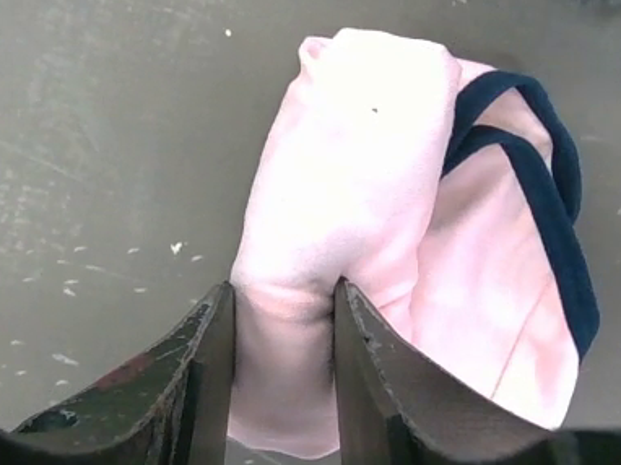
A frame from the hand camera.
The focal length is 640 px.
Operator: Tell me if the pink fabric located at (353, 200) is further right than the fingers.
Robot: yes
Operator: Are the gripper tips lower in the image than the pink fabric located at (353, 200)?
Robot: yes
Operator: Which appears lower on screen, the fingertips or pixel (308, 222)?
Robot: the fingertips
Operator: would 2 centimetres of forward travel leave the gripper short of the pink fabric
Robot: no
